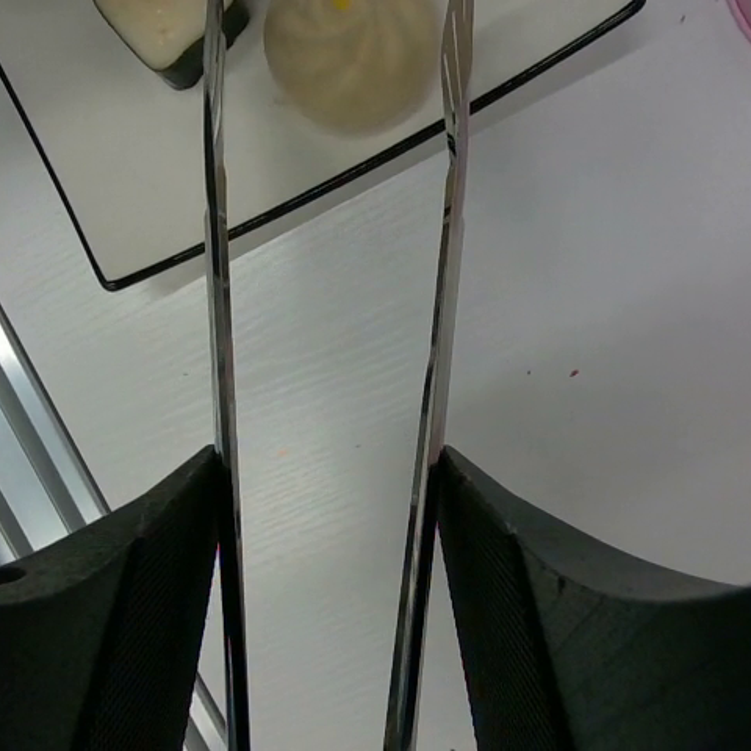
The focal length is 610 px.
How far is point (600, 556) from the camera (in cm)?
8.2
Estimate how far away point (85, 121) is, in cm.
23.5
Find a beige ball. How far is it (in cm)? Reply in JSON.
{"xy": [352, 61], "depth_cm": 19.6}
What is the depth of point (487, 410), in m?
0.250
